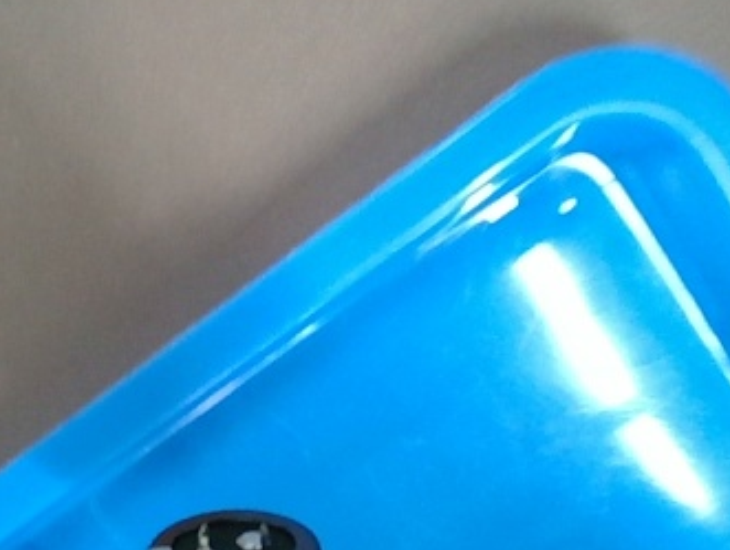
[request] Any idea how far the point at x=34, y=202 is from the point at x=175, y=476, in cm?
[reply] 8.5 cm.
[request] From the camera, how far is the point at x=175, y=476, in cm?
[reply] 23.6 cm.
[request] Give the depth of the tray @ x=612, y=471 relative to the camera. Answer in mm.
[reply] 245 mm.
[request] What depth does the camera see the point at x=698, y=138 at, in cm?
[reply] 19.7 cm.
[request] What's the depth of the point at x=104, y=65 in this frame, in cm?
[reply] 21.7 cm.
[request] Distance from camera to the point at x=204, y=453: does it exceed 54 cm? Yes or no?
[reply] No.
